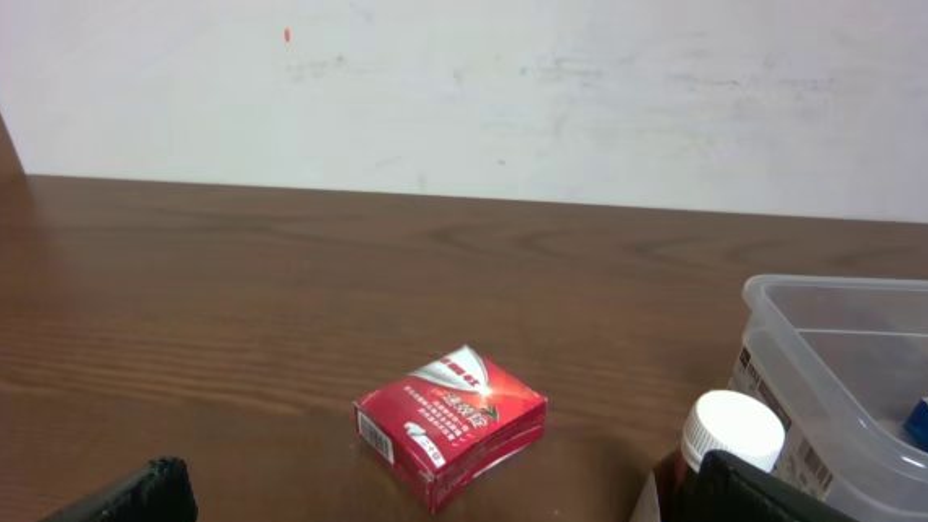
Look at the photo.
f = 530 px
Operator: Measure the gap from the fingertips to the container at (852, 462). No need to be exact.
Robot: 22 centimetres.
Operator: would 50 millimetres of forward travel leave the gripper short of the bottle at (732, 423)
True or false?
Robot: True.
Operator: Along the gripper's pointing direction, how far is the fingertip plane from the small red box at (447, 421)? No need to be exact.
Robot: 15 centimetres.
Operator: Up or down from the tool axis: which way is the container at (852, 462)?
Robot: Move down.
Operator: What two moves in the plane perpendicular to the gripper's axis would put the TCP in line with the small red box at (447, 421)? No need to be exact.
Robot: Right: 1 centimetre, then down: 11 centimetres.
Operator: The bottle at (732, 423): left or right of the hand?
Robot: Right.
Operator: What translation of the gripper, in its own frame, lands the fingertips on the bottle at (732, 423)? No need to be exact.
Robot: The gripper should go 11 centimetres right, 5 centimetres down and 7 centimetres forward.
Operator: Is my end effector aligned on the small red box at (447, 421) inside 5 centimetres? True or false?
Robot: False.
